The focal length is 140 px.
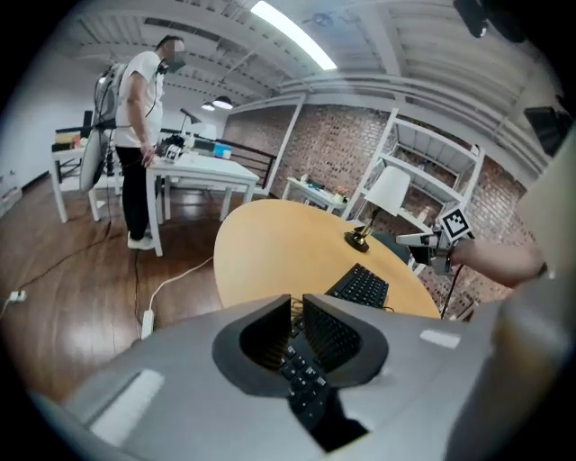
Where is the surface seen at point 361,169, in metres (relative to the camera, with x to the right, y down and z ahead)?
(1.096, -0.904, 1.883)

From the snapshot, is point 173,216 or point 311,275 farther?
point 173,216

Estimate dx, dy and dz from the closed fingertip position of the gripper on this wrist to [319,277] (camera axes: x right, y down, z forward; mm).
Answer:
(65, 76, 226)

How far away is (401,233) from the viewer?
5.115 feet

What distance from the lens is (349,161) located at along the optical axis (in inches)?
78.46

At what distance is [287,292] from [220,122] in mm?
6714

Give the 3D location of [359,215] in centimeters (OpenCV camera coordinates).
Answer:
(103.8, -18.3, 192.2)

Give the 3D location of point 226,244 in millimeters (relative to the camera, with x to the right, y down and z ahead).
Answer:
(-158, 41, 313)

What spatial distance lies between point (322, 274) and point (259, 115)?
501.6 cm

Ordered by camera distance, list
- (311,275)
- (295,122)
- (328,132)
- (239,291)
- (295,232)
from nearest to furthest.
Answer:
(239,291) < (311,275) < (295,232) < (328,132) < (295,122)

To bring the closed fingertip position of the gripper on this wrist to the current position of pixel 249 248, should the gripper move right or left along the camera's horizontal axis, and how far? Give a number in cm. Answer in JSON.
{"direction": "left", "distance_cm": 11.2}

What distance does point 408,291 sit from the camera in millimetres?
434

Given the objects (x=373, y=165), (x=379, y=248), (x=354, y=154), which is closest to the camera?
(x=379, y=248)

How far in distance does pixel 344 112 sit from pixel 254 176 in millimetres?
2235

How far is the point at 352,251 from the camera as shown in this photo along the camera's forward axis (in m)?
0.55

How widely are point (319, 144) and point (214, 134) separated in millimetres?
1831

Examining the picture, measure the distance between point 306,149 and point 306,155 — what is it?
14.2 centimetres

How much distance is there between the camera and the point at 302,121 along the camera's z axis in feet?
8.29

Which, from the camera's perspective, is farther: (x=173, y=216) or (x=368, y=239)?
(x=173, y=216)

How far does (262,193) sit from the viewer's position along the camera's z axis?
3.26 m

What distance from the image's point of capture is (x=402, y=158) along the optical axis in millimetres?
1441

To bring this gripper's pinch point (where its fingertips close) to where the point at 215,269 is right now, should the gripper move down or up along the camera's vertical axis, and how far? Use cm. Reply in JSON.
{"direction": "down", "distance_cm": 2.9}

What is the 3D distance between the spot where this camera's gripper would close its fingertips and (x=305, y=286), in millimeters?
201

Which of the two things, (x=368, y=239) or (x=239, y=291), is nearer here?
(x=239, y=291)

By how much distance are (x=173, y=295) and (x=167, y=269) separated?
24.3 cm

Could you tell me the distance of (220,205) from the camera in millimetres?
2008

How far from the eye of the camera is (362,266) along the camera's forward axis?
41.4 cm
